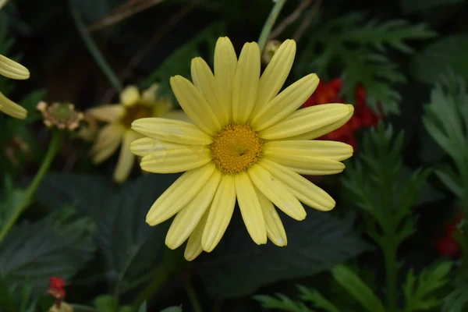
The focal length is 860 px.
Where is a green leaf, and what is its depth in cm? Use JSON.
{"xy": [274, 260], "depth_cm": 26.7}
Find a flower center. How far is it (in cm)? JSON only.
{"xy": [235, 149], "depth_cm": 22.6}
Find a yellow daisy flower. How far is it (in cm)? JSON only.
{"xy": [241, 148], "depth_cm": 22.6}
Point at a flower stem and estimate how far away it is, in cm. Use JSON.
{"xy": [96, 51], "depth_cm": 30.5}
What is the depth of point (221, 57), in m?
0.208
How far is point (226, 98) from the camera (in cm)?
21.8
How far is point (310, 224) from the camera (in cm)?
26.8
